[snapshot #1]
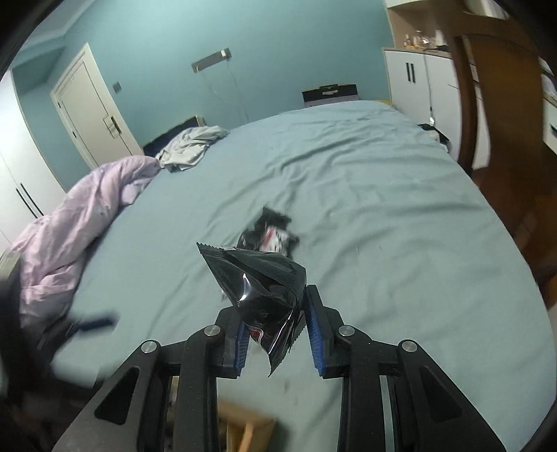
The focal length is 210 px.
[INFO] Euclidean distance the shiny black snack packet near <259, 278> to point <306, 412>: 19 centimeters
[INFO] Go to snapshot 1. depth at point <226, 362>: 6 centimeters
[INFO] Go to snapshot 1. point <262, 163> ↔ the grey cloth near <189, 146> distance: 41 centimeters
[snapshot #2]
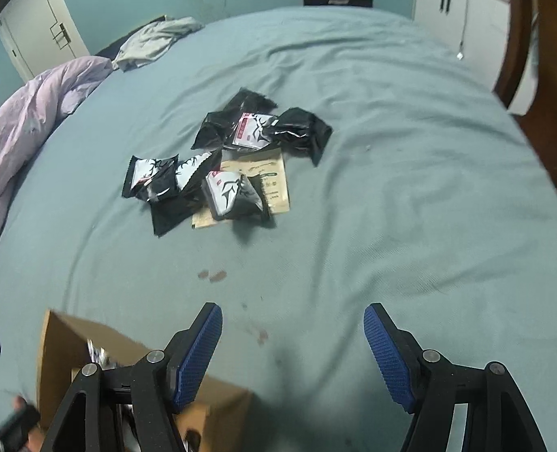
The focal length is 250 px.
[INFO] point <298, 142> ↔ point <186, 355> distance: 21 centimeters
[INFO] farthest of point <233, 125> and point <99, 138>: point <99, 138>
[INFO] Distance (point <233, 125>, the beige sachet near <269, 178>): 7 centimeters
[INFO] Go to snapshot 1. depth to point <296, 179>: 44 centimeters
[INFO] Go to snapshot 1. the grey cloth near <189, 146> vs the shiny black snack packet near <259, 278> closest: the shiny black snack packet
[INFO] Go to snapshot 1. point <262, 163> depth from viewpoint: 54 centimeters
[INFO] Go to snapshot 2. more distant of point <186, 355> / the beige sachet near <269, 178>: the beige sachet near <269, 178>
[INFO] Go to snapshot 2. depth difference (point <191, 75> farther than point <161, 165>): 16 centimeters
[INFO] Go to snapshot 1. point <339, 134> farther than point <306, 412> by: 37 centimeters
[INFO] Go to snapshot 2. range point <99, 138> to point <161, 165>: 27 centimeters
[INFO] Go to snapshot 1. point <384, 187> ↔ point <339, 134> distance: 28 centimeters
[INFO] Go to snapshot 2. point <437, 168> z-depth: 22 centimeters
